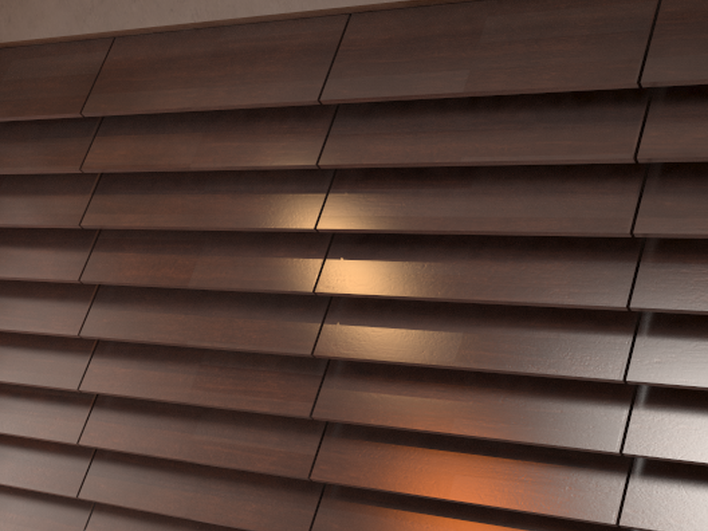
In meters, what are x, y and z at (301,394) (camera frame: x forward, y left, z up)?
(3.65, 0.16, -0.40)

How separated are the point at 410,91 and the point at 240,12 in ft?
2.42

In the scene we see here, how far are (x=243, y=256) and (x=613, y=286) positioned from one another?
1243 mm

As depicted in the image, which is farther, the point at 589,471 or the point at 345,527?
the point at 345,527

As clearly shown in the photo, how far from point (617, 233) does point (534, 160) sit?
307mm

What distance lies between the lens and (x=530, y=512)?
3201 millimetres

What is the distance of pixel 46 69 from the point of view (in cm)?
435

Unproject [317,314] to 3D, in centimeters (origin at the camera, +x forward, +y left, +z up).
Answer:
(366, 11, -15)

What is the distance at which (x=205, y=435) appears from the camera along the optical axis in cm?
387

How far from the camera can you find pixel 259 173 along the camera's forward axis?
3823mm

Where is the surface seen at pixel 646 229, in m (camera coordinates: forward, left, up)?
(3.04, -0.75, 0.09)

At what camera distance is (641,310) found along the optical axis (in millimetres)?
3047

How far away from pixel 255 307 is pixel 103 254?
66 cm

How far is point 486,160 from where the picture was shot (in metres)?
3.28

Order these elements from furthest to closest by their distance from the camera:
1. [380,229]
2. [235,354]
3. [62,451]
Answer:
[62,451] → [235,354] → [380,229]

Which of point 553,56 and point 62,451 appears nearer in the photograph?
point 553,56

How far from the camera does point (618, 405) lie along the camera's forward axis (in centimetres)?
313

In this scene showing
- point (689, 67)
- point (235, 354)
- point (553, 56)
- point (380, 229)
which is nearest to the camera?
point (689, 67)

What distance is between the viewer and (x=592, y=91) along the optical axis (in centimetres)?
323

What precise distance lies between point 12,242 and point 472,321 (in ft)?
6.26

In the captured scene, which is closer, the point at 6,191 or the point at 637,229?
the point at 637,229

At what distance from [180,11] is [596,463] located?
2.00 meters

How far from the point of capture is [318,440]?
3.65 meters
